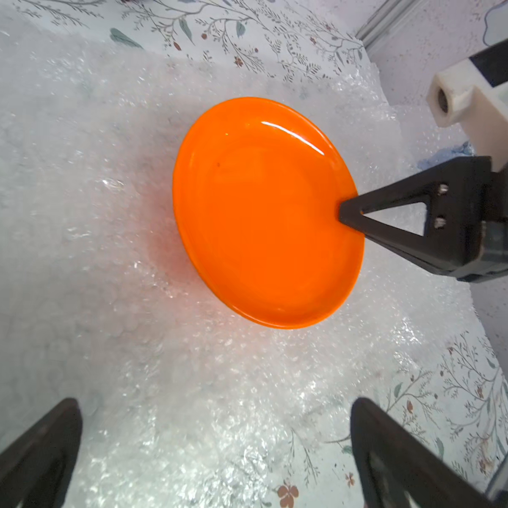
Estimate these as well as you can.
For a straight-on approach to the opened bubble wrap at pixel 8,219, shift the end effector 124 mm to the left and 29 mm up.
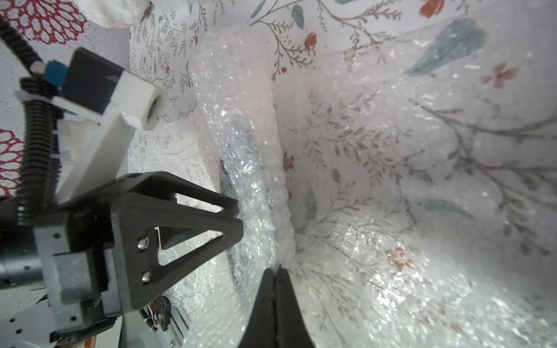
For a straight-on approach to the bubble wrap at pixel 392,180, shift the end effector 73 mm to the right and 28 mm up.
